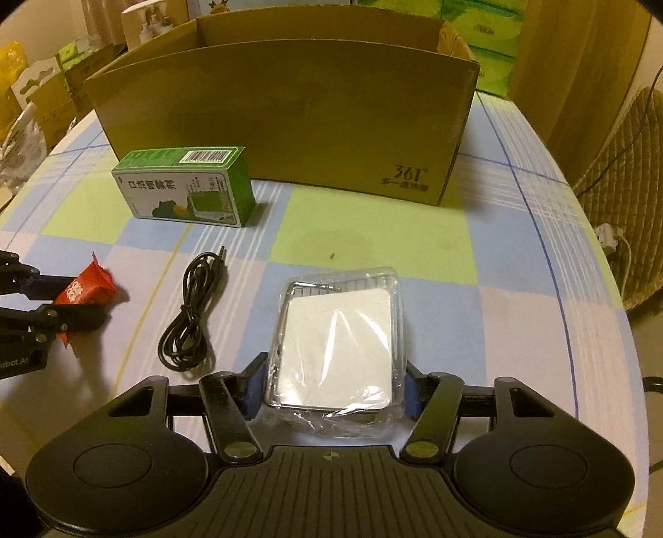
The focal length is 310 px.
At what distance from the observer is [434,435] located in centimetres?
6.3

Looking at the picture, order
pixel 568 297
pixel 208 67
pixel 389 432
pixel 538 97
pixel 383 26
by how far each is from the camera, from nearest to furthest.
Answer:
pixel 389 432 → pixel 208 67 → pixel 568 297 → pixel 383 26 → pixel 538 97

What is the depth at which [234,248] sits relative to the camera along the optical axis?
21.7 centimetres

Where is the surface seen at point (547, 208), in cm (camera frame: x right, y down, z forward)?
(22.0, -7.9, 25.3)

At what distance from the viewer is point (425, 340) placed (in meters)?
0.178

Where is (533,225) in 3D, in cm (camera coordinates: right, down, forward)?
(18.6, -5.6, 23.8)

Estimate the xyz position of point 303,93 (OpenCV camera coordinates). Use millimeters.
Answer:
(-18, -130, 180)

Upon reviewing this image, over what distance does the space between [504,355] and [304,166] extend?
204 millimetres

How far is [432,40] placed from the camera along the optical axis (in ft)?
0.870

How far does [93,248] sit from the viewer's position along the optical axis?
219 millimetres

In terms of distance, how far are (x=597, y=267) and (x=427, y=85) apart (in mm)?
226

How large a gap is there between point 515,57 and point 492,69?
0.164 ft

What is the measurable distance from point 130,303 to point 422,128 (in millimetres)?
239

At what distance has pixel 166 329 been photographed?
0.162 metres

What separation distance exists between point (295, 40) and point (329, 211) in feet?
0.436

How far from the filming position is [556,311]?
0.188 metres

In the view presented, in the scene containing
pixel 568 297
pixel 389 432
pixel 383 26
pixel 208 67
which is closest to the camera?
pixel 389 432

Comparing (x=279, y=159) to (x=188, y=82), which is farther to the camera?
(x=279, y=159)

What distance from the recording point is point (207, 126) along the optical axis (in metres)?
0.214

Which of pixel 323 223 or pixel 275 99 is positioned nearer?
pixel 275 99

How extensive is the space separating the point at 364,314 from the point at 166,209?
0.617 ft

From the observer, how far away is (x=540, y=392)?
0.155m

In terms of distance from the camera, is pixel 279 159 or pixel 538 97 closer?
pixel 279 159
